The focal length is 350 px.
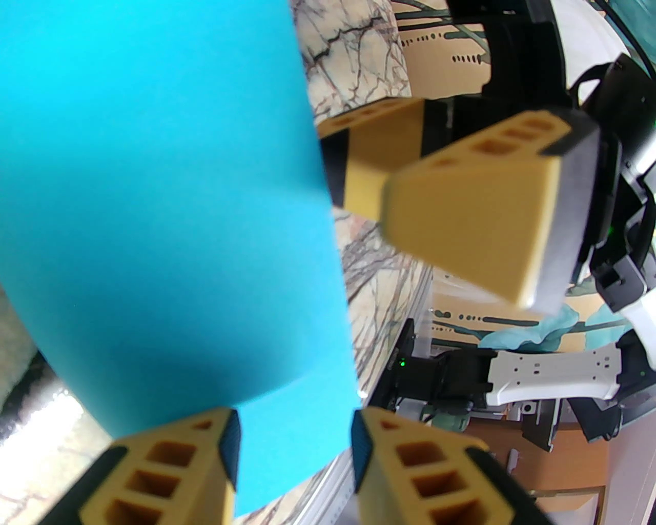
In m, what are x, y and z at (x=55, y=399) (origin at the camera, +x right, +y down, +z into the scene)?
(-0.087, 0.052, 0.089)

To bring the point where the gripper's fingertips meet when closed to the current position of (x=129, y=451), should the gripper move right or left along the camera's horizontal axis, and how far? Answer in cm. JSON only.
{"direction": "left", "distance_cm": 3.3}

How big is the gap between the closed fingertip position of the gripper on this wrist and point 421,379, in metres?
0.388

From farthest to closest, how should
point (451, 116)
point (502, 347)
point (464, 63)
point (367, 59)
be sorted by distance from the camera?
point (502, 347), point (464, 63), point (367, 59), point (451, 116)

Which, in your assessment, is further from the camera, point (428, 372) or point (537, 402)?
point (537, 402)

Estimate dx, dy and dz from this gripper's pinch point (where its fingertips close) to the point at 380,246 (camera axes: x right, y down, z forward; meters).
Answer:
(0.095, -0.053, 0.272)

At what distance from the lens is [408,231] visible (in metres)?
0.067

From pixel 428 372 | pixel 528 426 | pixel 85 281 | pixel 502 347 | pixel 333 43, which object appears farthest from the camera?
pixel 528 426

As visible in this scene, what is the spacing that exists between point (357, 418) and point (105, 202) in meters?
0.083

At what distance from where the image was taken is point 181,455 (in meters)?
0.069

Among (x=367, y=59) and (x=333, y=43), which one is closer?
(x=333, y=43)

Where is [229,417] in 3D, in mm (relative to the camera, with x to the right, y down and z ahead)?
(-18, 43, 82)

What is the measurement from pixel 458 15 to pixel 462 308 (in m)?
0.719

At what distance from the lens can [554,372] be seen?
0.297 m

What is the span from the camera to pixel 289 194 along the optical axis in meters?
0.090

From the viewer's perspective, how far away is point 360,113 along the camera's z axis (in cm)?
12.5

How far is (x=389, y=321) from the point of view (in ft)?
1.376

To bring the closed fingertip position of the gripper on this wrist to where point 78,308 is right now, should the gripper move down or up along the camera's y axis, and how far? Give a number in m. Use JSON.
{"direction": "up", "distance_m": 0.034}

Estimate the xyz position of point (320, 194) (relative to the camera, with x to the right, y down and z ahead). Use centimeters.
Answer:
(0.7, -1.7, 9.6)

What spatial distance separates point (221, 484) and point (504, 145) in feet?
0.342

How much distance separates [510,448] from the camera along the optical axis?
236.3cm

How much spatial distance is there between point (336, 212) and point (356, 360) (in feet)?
0.513

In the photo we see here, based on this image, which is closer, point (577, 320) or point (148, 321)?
point (148, 321)

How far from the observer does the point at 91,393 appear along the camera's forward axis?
0.215 ft

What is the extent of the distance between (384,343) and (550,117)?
372mm

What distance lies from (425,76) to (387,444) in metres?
0.612

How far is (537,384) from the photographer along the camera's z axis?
0.989 feet
